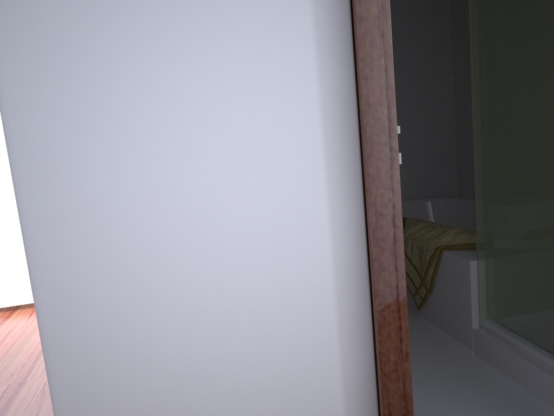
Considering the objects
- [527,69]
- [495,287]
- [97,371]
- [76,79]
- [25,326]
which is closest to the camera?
[76,79]

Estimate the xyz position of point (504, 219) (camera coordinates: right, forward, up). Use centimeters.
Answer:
(96, 202, -5)

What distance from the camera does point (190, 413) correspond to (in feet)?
3.61

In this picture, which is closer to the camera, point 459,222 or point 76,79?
point 76,79

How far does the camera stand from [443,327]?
2513mm

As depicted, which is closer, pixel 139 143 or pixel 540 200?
pixel 139 143

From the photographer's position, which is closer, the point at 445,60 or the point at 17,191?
the point at 17,191

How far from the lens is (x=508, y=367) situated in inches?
79.7

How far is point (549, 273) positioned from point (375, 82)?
4.04 ft

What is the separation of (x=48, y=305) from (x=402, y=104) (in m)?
3.43

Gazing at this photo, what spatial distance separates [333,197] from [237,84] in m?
0.33

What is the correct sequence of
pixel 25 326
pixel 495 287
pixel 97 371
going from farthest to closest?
pixel 25 326 → pixel 495 287 → pixel 97 371

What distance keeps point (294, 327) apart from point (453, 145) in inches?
132

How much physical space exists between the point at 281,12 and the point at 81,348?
837mm

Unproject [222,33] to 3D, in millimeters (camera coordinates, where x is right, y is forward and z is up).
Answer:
(-115, 1011, 366)

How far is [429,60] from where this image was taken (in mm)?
3912

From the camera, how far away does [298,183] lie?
3.56 ft

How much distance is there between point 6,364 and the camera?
2.65 m

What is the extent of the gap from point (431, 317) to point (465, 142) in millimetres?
1837

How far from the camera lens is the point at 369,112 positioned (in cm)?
104

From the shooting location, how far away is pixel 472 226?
3.60 m

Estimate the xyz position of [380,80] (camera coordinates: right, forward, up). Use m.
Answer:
(0.22, 1.04, 0.27)

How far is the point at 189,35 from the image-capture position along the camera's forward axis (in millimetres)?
997
